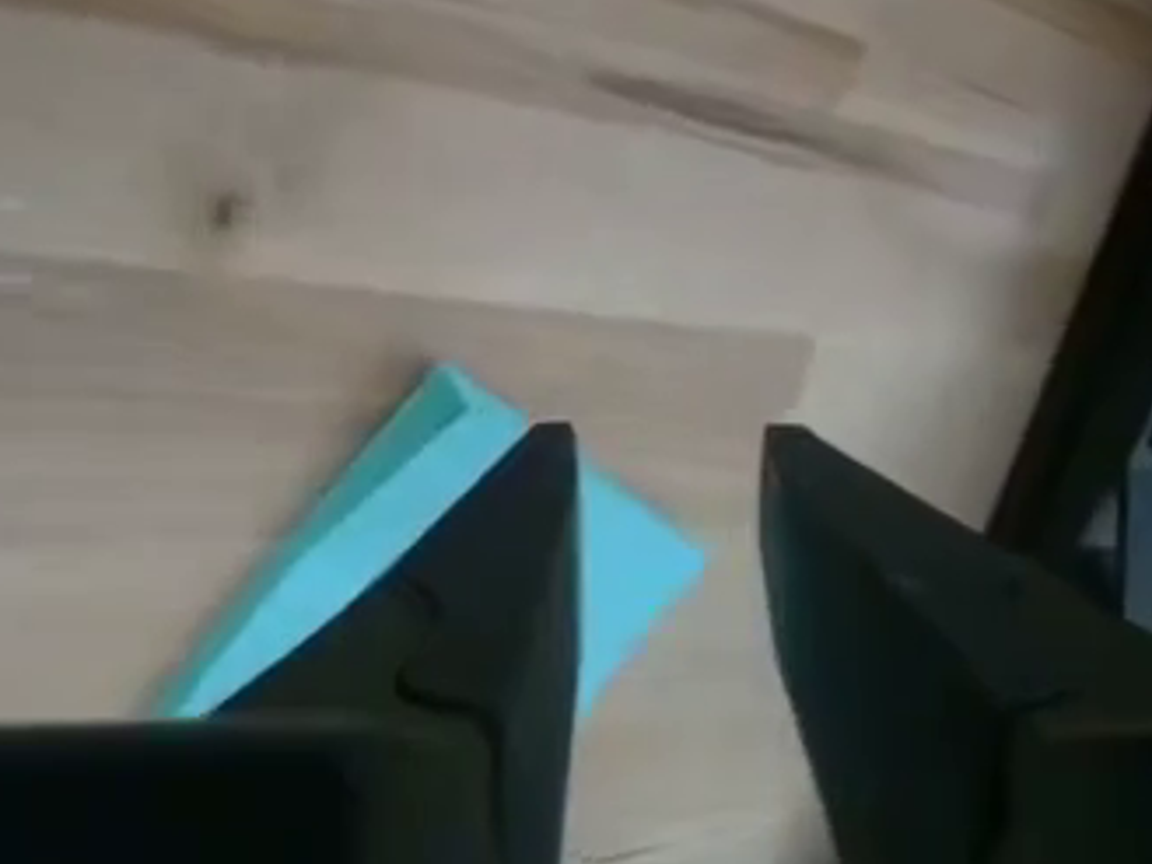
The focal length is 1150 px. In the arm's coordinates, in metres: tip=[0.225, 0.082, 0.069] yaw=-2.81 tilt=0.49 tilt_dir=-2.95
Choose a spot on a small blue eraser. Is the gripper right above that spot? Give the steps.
Small blue eraser: pixel (456, 428)
Where the gripper would land: (414, 206)
Gap right in the picture ~ 0.003 m
Gap up in the picture ~ -0.039 m
Picture right, in the arm's axes = (cos(yaw), sin(yaw)) = (cos(-2.81), sin(-2.81)) = (-0.946, -0.326)
Picture up, in the arm's axes = (-sin(yaw), cos(yaw)) = (0.326, -0.946)
Move = gap right * picture right + gap up * picture up = 0.003 * (-0.946, -0.326) + (-0.039) * (0.326, -0.946) = (-0.016, 0.036) m
Goal = tip + move = (0.225, 0.082) + (-0.016, 0.036) = (0.209, 0.118) m
Length of the move = sqrt((-0.016)**2 + 0.036**2) = 0.039 m
Lined up (within 0.02 m)? 0.039 >= 0.02, so no
